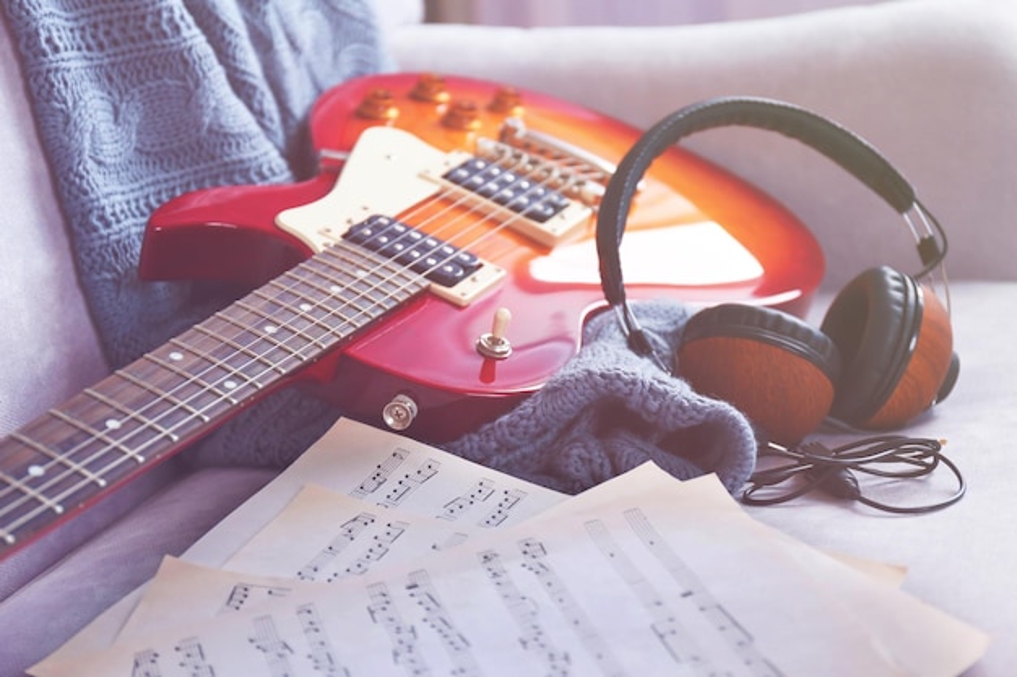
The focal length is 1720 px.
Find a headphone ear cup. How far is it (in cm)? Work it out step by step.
Location: (889, 349)
Edge pixels: (886, 267), (891, 427)
Size in the image = √((891 − 886)² + (427 − 267)²) = 160 px
Actual size ≈ 7.6 cm
Depth = focal length × actual size / size in the image = 1720 × 7.6 / 160 = 81.7 cm
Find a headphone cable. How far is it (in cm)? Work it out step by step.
Location: (847, 468)
Edge pixels: (749, 478), (956, 465)
Size in the image = √((956 − 749)² + (478 − 465)²) = 207 px
Actual size ≈ 9.6 cm
Depth = focal length × actual size / size in the image = 1720 × 9.6 / 207 = 79.8 cm
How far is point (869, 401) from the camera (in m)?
0.81
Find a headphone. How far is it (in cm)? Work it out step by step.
Location: (778, 348)
Edge pixels: (636, 143), (918, 413)
Size in the image = √((918 − 636)² + (413 − 143)²) = 390 px
Actual size ≈ 18.3 cm
Depth = focal length × actual size / size in the image = 1720 × 18.3 / 390 = 80.7 cm
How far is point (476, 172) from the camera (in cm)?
97.2
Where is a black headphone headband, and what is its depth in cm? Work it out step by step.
Location: (727, 117)
Edge pixels: (603, 198), (863, 140)
Size in the image = √((863 − 603)² + (198 − 140)²) = 266 px
Actual size ≈ 13.3 cm
Depth = focal length × actual size / size in the image = 1720 × 13.3 / 266 = 86.0 cm
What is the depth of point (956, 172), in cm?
102.9
